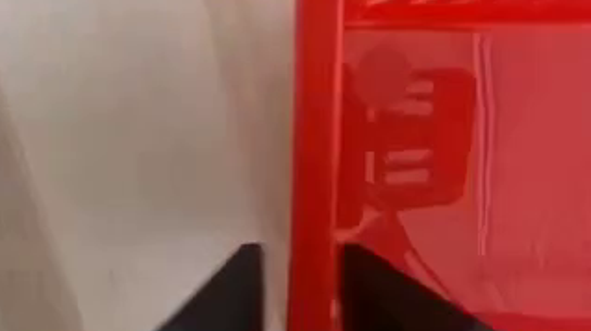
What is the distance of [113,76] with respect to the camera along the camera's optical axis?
0.110m

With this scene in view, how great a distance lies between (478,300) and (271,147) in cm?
5.5

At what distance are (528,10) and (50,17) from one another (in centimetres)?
8.5

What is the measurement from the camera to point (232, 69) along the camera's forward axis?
0.114 m

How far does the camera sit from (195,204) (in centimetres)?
12.1

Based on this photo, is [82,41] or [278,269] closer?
[82,41]

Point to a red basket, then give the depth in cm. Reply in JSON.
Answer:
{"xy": [553, 141], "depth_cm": 12.0}

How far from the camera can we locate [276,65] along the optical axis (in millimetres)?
115

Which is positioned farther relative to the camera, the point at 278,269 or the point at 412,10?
the point at 278,269

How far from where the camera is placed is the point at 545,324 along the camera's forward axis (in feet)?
0.434

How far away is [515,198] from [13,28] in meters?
0.102

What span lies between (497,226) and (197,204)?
0.200ft

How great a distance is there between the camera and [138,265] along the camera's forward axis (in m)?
0.122

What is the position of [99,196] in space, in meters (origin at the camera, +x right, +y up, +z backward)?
(-0.039, -0.006, -0.117)

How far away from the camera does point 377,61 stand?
110 millimetres

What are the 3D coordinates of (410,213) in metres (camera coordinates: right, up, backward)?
(0.022, -0.010, -0.120)

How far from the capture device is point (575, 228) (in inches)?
5.00
